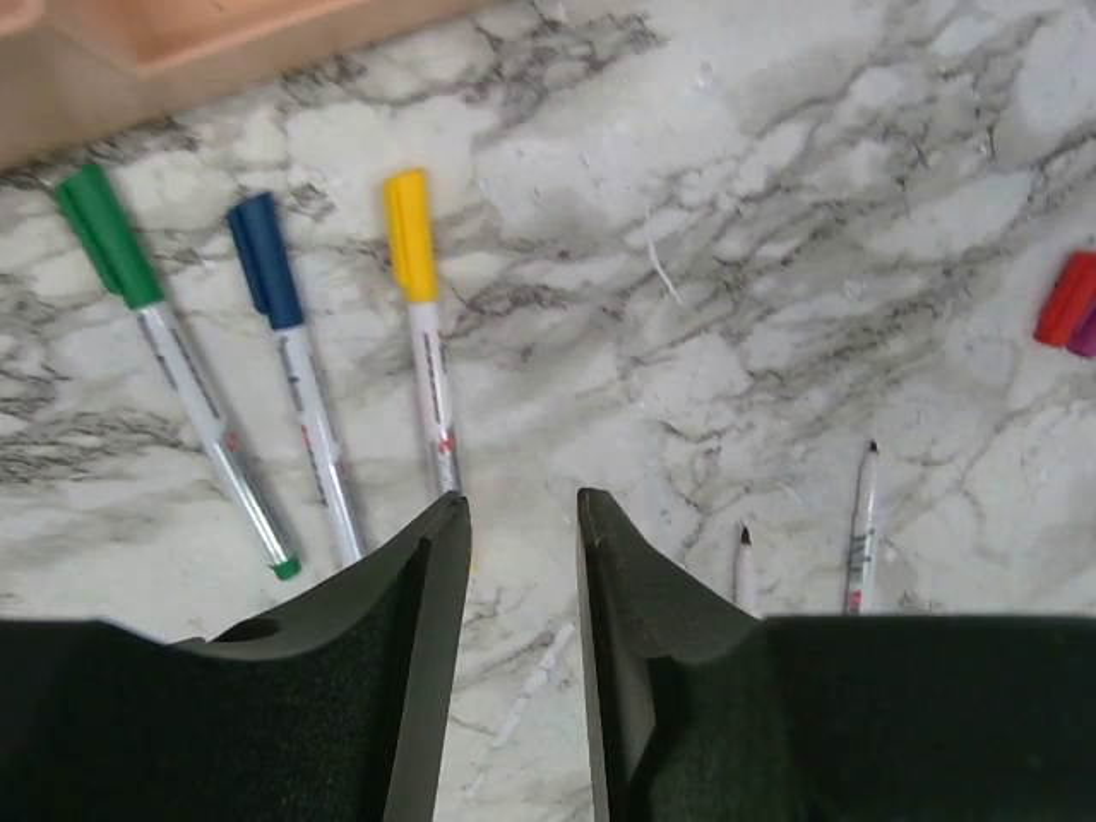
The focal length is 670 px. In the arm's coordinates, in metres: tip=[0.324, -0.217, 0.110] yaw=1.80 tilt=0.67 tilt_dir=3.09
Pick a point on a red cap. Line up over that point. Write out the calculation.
Red cap: pixel (1059, 303)
Going straight down, the gripper lands at: (472, 411)
Offset right in the picture ≈ 0.242 m
Offset up in the picture ≈ 0.036 m
Picture right, in the arm's axes = (cos(yaw), sin(yaw)) = (cos(1.80), sin(1.80)) = (-0.227, 0.974)
Picture up, in the arm's axes = (-sin(yaw), cos(yaw)) = (-0.974, -0.227)
Move = offset right × picture right + offset up × picture up = 0.242 × (-0.227, 0.974) + 0.036 × (-0.974, -0.227) = (-0.090, 0.228) m
Target = tip + move = (0.324, -0.217) + (-0.090, 0.228) = (0.234, 0.011) m
Distance to move = √((-0.090)² + 0.228²) = 0.245 m
Already lined up (within 0.02 m)? 0.245 ≥ 0.02, so no
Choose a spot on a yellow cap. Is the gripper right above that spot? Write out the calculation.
Yellow cap: pixel (405, 189)
Going straight down, the gripper lands at: (472, 411)
Offset right in the picture ≈ -0.020 m
Offset up in the picture ≈ 0.074 m
Picture right, in the arm's axes = (cos(yaw), sin(yaw)) = (cos(1.80), sin(1.80)) = (-0.227, 0.974)
Picture up, in the arm's axes = (-sin(yaw), cos(yaw)) = (-0.974, -0.227)
Move = offset right × picture right + offset up × picture up = -0.020 × (-0.227, 0.974) + 0.074 × (-0.974, -0.227) = (-0.068, -0.036) m
Target = tip + move = (0.324, -0.217) + (-0.068, -0.036) = (0.256, -0.253) m
Distance to move = √((-0.068)² + (-0.036)²) = 0.077 m
Lined up (within 0.02 m)? 0.077 ≥ 0.02, so no
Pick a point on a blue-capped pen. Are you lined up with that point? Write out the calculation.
Blue-capped pen: pixel (252, 221)
Going straight down, the gripper lands at: (472, 411)
Offset right in the picture ≈ -0.065 m
Offset up in the picture ≈ 0.064 m
Picture right, in the arm's axes = (cos(yaw), sin(yaw)) = (cos(1.80), sin(1.80)) = (-0.227, 0.974)
Picture up, in the arm's axes = (-sin(yaw), cos(yaw)) = (-0.974, -0.227)
Move = offset right × picture right + offset up × picture up = -0.065 × (-0.227, 0.974) + 0.064 × (-0.974, -0.227) = (-0.048, -0.078) m
Target = tip + move = (0.324, -0.217) + (-0.048, -0.078) = (0.276, -0.295) m
Distance to move = √((-0.048)² + (-0.078)²) = 0.092 m
Lined up (within 0.02 m)? 0.092 ≥ 0.02, so no
